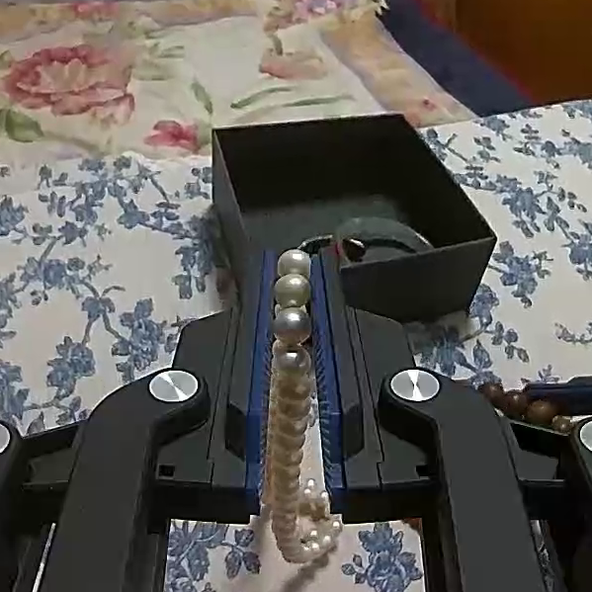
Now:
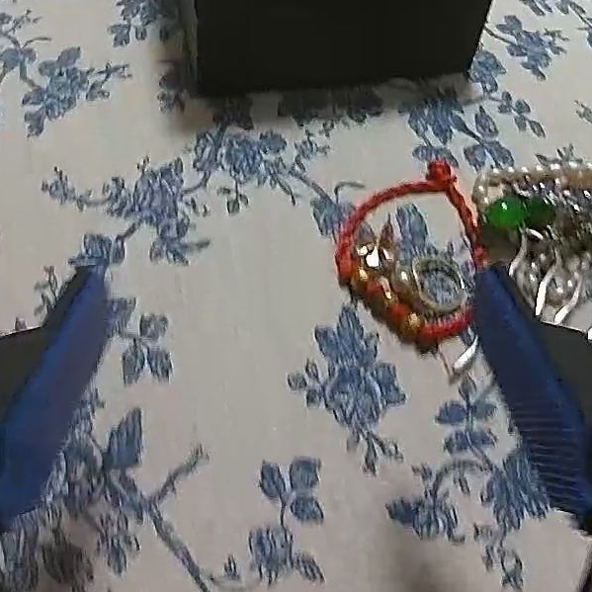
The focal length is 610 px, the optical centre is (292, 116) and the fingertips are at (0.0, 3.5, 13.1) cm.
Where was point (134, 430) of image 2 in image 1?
out of view
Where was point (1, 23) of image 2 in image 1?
[76, 268]
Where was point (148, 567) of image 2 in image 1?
out of view
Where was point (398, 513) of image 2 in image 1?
out of view
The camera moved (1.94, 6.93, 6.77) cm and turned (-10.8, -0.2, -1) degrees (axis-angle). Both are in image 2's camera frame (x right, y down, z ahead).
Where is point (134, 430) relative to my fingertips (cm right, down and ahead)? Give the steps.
Same point in image 1: out of view, so can't triangulate
Estimated depth ≈ 14.4 cm
Right of the camera ≈ -4.2 cm
Down from the camera ≈ 8.4 cm
From the fingertips = (right, down, depth) - fingertips = (-4.2, 8.4, 14.4) - (0.0, 3.5, 13.1) = (-4.2, 4.9, 1.3) cm
Between the fingers? no
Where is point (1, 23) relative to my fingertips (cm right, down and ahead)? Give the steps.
Same point in image 1: (76, 268)
Lens distortion: too large to triangulate
Estimated depth ≈ 27.8 cm
Right of the camera ≈ -14.6 cm
Down from the camera ≈ -4.7 cm
From the fingertips = (right, down, depth) - fingertips = (-14.6, -4.7, 27.8) - (0.0, 3.5, 13.1) = (-14.6, -8.2, 14.7) cm
Between the fingers? no
